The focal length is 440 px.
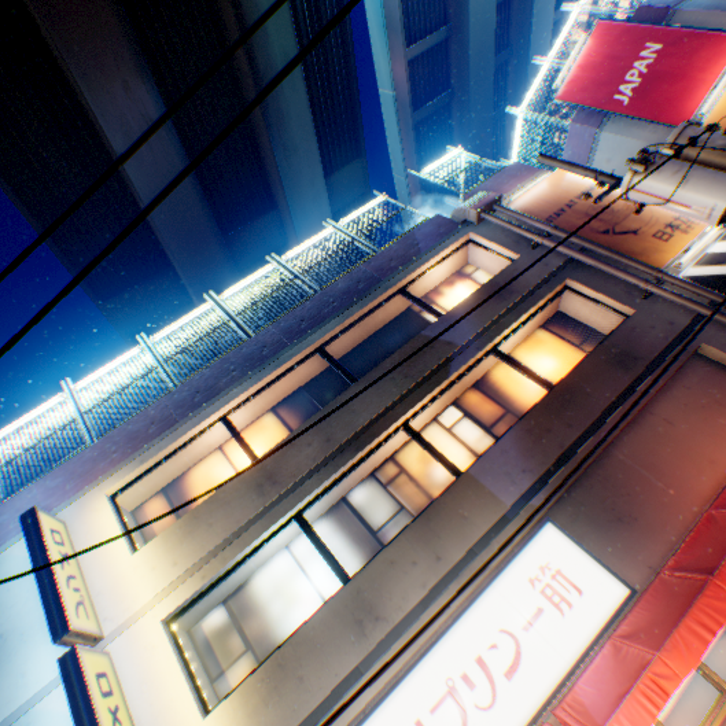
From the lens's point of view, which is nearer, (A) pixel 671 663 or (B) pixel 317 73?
(A) pixel 671 663

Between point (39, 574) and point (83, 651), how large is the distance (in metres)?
1.58

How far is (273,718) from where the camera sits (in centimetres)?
644

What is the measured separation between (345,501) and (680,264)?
30.8 feet

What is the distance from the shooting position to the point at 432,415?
10.3 metres

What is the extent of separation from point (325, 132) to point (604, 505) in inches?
917

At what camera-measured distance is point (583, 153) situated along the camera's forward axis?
52.3 ft

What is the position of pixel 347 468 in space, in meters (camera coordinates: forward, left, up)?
(8.87, 0.33, -2.09)

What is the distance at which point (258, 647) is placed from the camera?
25.9 feet

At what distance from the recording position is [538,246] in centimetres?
1195

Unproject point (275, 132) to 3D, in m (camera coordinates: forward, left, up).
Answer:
(20.47, 4.26, 11.12)

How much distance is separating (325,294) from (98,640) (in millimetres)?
8663

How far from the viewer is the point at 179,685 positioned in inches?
267

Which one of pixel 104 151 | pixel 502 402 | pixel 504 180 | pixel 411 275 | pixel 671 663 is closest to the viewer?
pixel 671 663

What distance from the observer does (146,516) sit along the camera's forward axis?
957 cm

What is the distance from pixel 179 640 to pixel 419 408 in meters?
6.04

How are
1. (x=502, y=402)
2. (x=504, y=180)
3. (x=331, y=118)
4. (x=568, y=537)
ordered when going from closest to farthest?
(x=568, y=537) → (x=502, y=402) → (x=504, y=180) → (x=331, y=118)

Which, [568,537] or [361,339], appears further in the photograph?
[361,339]

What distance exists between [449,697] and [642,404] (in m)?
6.18

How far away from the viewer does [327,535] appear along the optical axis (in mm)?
8951

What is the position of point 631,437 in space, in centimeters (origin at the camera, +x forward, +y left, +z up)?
(876, -506, -138)

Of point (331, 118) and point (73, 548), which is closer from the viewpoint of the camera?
point (73, 548)

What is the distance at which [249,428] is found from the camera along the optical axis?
35.0 ft
